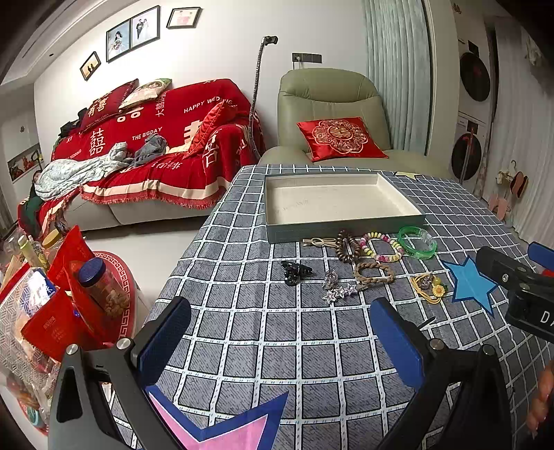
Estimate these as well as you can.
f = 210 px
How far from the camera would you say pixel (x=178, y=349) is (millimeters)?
195mm
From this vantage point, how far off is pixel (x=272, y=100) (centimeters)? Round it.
155cm
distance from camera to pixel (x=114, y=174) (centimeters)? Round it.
110cm
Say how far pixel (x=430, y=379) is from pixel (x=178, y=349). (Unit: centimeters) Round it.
23cm
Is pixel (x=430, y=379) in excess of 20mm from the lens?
yes
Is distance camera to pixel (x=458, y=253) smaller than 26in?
yes
